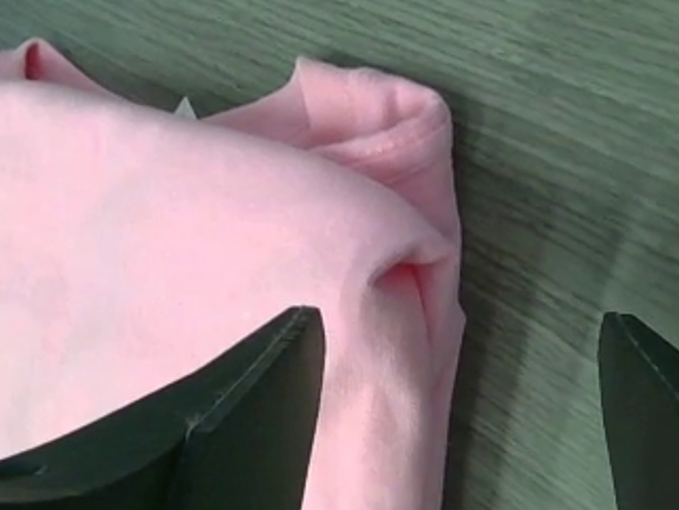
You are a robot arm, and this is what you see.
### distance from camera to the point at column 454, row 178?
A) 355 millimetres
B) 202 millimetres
B

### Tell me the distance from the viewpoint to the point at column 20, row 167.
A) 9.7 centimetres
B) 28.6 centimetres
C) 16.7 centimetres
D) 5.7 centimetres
B

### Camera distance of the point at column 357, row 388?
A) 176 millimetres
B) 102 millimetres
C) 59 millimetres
A

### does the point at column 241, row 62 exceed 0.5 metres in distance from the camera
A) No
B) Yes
A

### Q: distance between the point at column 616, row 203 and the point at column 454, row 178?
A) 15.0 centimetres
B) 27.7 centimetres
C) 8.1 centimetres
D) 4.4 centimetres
D

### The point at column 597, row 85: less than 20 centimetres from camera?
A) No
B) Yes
B

